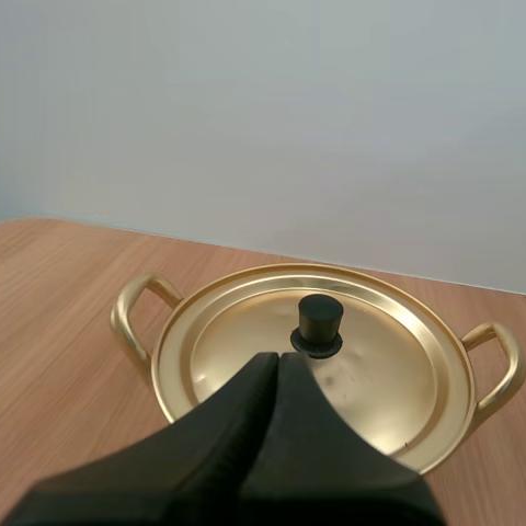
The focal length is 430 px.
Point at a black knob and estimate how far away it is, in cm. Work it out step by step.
Pixel: (316, 336)
Edge pixels: (315, 357), (319, 294)
Span in the image = sqrt((319 - 315)^2 + (357 - 294)^2) = 63 px
Physical span ≈ 3.3 cm
Distance from the camera = focal length * physical span / span in the image = 430 * 3.3 / 63 = 22.5 cm
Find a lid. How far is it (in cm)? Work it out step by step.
Pixel: (393, 373)
Edge pixels: (166, 326), (472, 388)
Span in the image = sqrt((472 - 166)^2 + (388 - 326)^2) = 312 px
Physical span ≈ 16.5 cm
Distance from the camera = focal length * physical span / span in the image = 430 * 16.5 / 312 = 22.7 cm
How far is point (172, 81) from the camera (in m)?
0.363
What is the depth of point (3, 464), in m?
0.225
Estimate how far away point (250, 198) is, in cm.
41.6
